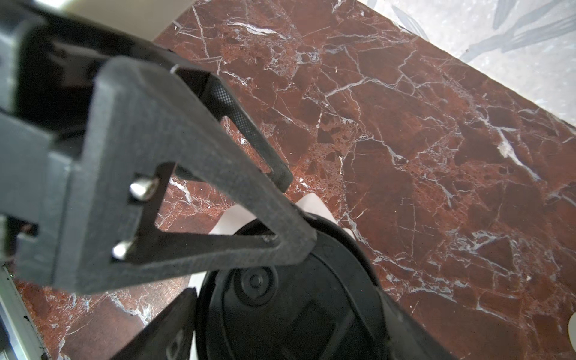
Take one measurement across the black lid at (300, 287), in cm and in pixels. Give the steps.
Real size ≈ 7.7 cm
Edges: (202, 287), (376, 287)
Apparent size = 376 - 202 = 174 px
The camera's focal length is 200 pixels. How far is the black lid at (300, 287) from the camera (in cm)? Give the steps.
Distance = focal length × real size / apparent size = 200 × 7.7 / 174 = 8.9 cm
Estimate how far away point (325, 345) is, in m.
0.082
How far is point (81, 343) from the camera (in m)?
0.247
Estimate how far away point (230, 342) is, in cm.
8.5
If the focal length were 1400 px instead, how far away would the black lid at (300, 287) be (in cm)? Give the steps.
Distance = focal length × real size / apparent size = 1400 × 7.7 / 174 = 62.0 cm
